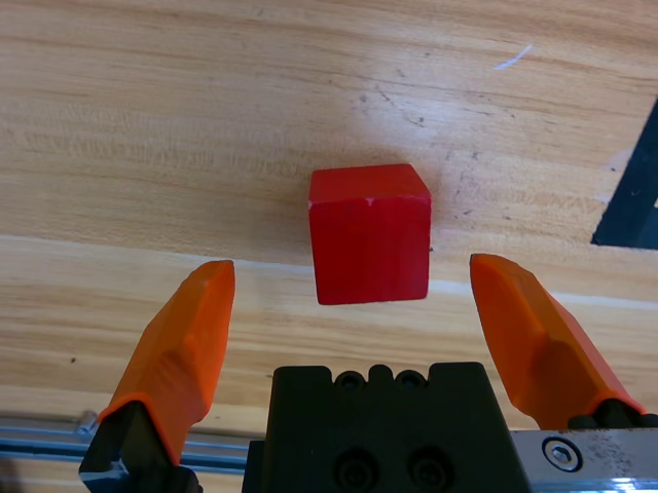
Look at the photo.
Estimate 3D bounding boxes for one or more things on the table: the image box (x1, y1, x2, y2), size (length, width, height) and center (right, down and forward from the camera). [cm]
- red cube: [308, 164, 432, 305], [4.0, 3.9, 4.1], [1.4, -0.7, 15.5] cm

